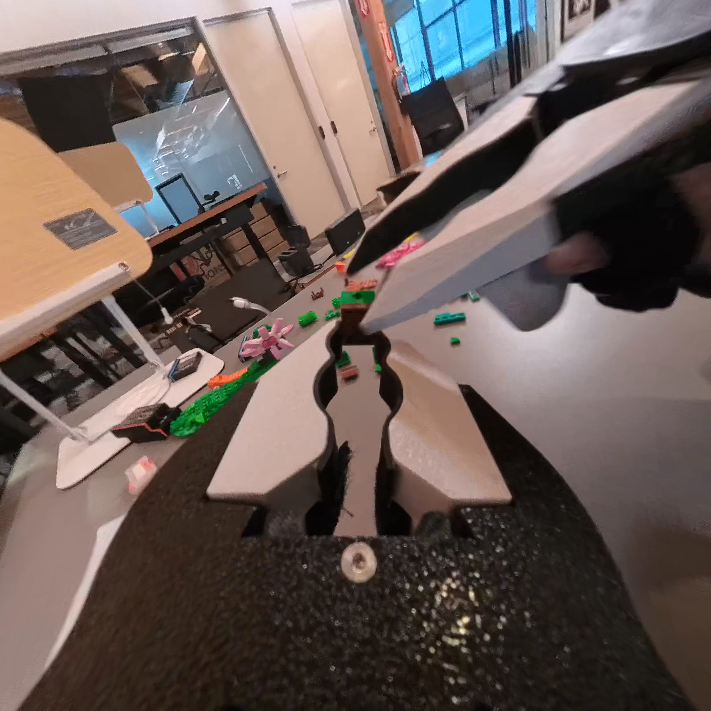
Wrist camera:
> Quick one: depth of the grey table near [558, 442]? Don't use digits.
Seventeen centimetres.
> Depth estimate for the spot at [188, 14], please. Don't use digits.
Two hundred ninety-eight centimetres.
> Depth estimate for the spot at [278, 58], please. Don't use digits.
Three hundred sixty-two centimetres.
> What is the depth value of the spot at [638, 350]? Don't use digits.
Twenty centimetres.
